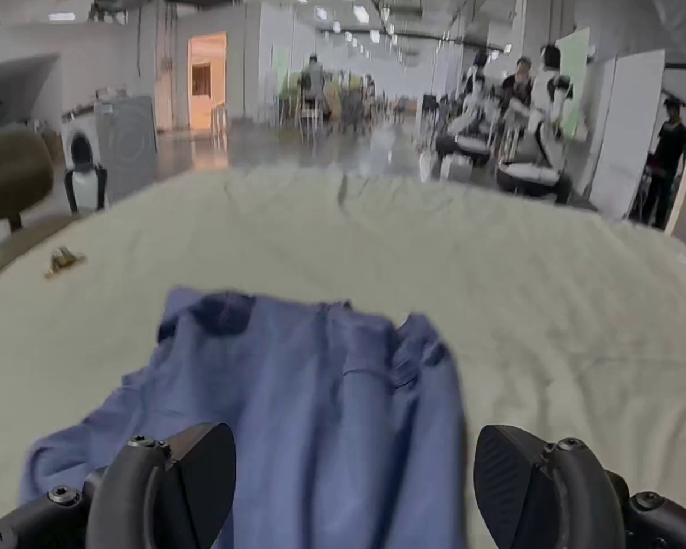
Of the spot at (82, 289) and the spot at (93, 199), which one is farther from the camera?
It would be the spot at (93, 199).
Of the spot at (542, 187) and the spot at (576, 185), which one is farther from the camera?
It would be the spot at (576, 185).
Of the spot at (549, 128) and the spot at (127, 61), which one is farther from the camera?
It would be the spot at (127, 61).
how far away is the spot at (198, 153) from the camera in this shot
Its depth is about 4.23 metres.
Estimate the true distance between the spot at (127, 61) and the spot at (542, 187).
They're about 8.09 metres apart.
